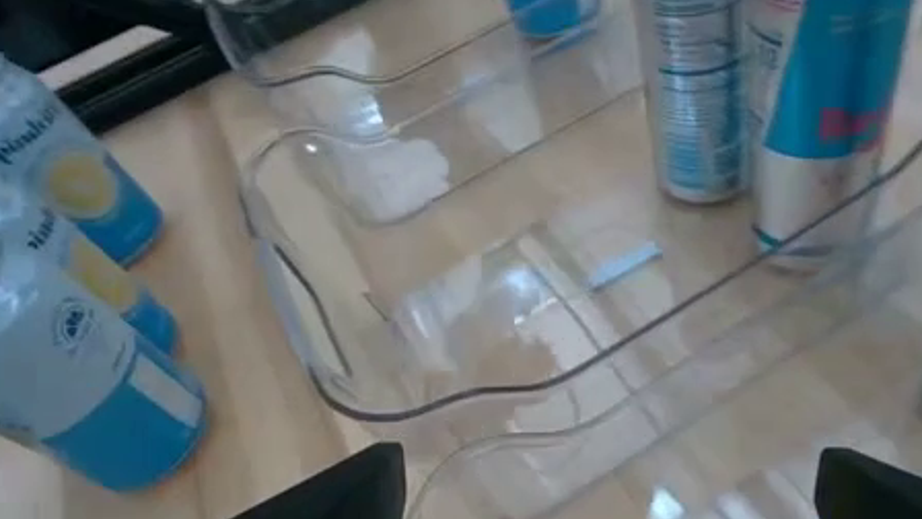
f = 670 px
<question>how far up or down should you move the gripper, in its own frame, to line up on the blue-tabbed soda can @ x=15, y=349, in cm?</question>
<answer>Down: 3.2 cm.</answer>
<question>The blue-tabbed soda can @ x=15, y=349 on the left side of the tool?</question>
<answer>yes</answer>
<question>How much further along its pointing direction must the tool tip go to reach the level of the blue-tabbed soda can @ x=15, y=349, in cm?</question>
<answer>Approx. 13.5 cm.</answer>
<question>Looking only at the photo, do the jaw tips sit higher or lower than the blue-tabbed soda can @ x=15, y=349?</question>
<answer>Lower.</answer>
